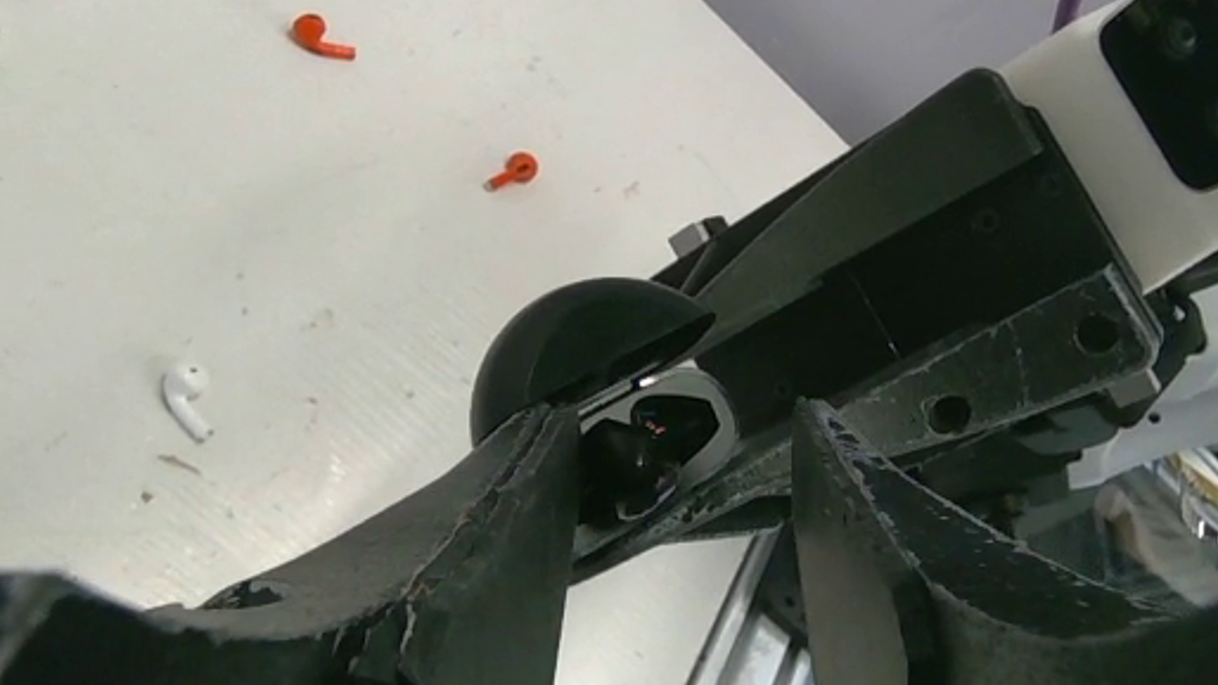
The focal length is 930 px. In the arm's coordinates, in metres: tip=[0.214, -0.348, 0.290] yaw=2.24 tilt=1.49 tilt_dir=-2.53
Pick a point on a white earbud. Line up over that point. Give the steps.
White earbud: pixel (186, 380)
Where the gripper would land: (646, 440)
Error right in the image ≈ -0.063 m
Error up in the image ≈ 0.107 m
Image right, in the arm's axes = (cos(yaw), sin(yaw)) = (cos(2.24), sin(2.24)) = (-0.620, 0.784)
Image up, in the arm's axes = (-sin(yaw), cos(yaw)) = (-0.784, -0.620)
Move = error right · image right + error up · image up = -0.063 · (-0.620, 0.784) + 0.107 · (-0.784, -0.620) = (-0.045, -0.116) m
New position = tip + move = (0.214, -0.348) + (-0.045, -0.116) = (0.169, -0.464) m
Distance to move = √((-0.045)² + (-0.116)²) = 0.124 m
Lined up before moving (within 0.02 m)? 0.124 ≥ 0.02, so no
